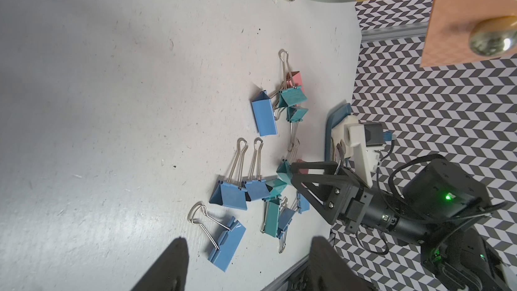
Query: Should the TCP slide left or right to align with the blue clip located at (226, 246)?
A. left
B. right
Result: A. left
Query: Camera-to-blue clip located at (226, 246) range?
A. 254 mm
B. 158 mm
C. 656 mm
D. 408 mm
Result: A. 254 mm
